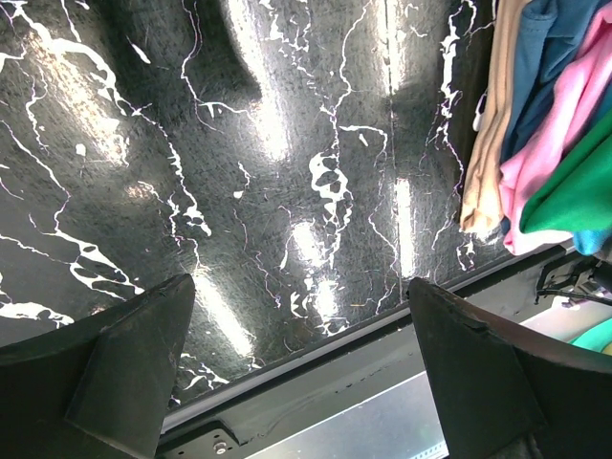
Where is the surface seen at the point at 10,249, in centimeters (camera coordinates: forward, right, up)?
(21.1, -17.0, -0.9)

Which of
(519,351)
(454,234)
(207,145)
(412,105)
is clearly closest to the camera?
(519,351)

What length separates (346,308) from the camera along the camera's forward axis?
35.7 cm

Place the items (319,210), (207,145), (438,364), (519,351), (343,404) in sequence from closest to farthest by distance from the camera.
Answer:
(519,351) < (438,364) < (207,145) < (319,210) < (343,404)

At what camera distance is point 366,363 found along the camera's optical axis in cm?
43.0

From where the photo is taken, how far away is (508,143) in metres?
0.26

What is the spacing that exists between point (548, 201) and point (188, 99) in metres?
0.23

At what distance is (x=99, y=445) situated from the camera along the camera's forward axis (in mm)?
83

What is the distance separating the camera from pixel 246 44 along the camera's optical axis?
7.53 inches

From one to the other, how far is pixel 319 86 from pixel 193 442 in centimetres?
39.0

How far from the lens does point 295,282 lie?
1.021 ft

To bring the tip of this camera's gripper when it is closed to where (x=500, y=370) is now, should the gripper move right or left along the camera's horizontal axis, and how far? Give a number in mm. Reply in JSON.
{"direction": "right", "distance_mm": 44}

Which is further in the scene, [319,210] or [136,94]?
[319,210]

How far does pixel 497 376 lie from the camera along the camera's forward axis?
0.268ft

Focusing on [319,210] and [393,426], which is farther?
[393,426]

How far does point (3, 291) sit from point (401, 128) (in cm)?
27.3

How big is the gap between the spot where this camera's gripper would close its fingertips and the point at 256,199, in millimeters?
113

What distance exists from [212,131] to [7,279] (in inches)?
6.03

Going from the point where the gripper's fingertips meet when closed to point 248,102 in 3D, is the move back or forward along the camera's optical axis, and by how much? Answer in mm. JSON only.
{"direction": "forward", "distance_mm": 60}

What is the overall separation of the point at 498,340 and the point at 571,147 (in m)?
0.20

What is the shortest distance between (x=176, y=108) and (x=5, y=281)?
0.489ft

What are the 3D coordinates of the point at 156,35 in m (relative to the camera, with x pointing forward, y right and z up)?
(0.176, -0.072, 0.094)

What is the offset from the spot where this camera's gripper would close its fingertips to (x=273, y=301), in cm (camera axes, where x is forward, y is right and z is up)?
(16.6, -2.7, -3.9)

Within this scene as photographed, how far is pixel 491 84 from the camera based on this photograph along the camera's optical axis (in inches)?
9.79

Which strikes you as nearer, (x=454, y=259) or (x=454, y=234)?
(x=454, y=234)

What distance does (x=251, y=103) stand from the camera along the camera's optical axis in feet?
0.69

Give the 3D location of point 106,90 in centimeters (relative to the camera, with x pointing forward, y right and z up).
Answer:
(18.2, -9.9, 7.0)
